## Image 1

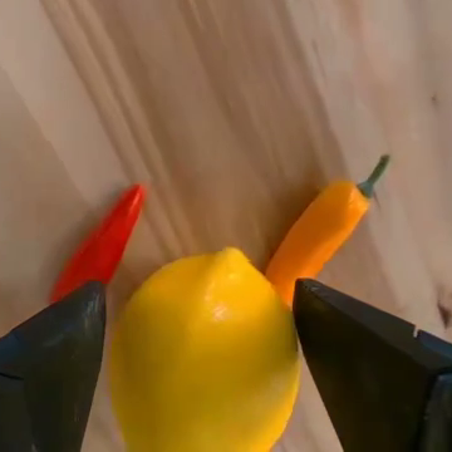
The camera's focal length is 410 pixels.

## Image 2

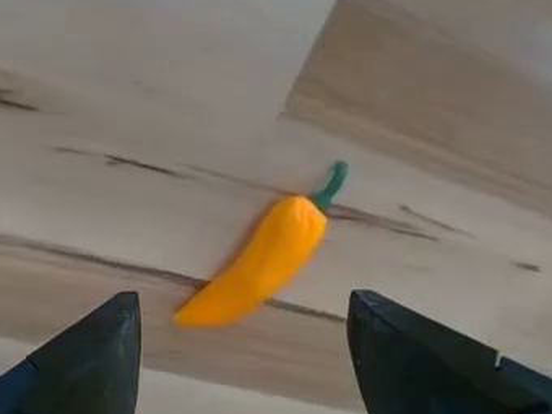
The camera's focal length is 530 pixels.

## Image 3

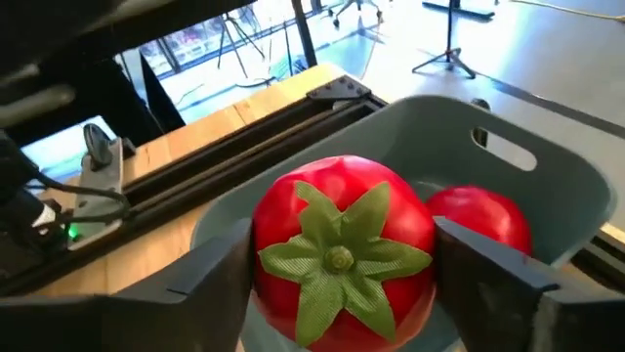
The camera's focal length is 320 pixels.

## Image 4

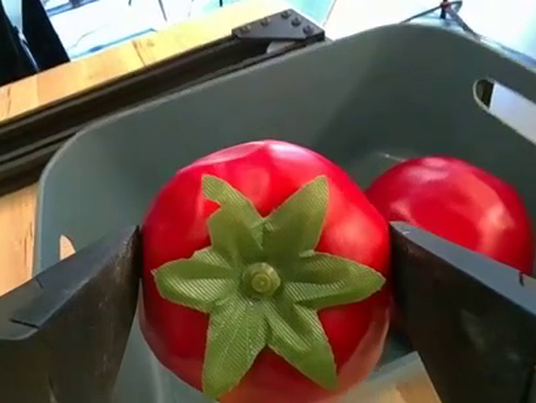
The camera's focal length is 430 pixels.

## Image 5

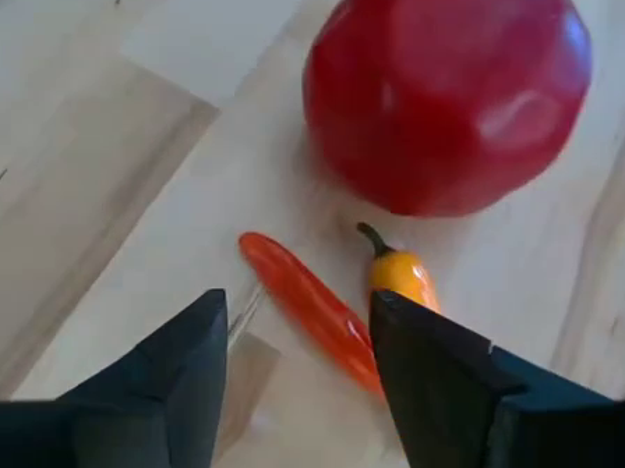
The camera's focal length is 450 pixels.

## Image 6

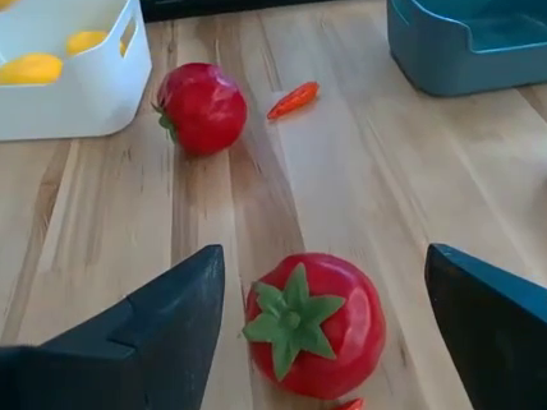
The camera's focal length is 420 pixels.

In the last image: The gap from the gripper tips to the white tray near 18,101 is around 31.5 cm.
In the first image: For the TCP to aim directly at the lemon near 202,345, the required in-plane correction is 0.3 cm left and 0.2 cm down.
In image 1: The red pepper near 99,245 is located 3.5 cm from the end effector's fingertips.
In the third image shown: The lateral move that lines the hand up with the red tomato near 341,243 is 0.4 cm left.
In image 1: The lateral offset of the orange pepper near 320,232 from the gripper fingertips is 3.4 cm right.
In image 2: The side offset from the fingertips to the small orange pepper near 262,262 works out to 0.5 cm right.
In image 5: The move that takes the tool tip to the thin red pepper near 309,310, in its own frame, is 0.1 cm right, 0.7 cm down and 1.0 cm forward.
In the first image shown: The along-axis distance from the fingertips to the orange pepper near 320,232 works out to 1.6 cm.
